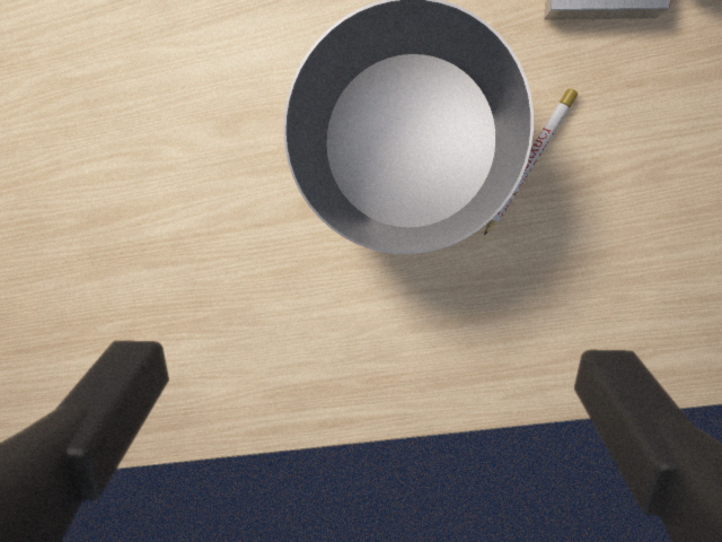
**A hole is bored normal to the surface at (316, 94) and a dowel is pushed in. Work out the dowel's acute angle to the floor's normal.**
About 84°

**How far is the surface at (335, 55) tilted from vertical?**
About 4°

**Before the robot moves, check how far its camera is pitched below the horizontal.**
About 78°

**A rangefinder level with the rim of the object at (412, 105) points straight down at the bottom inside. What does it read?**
About 8 centimeters

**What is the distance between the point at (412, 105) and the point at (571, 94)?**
About 10 centimeters

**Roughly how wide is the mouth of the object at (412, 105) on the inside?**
About 13 centimeters

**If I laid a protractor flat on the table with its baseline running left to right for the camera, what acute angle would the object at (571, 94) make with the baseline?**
About 61°

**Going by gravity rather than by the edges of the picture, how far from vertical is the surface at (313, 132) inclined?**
About 9°

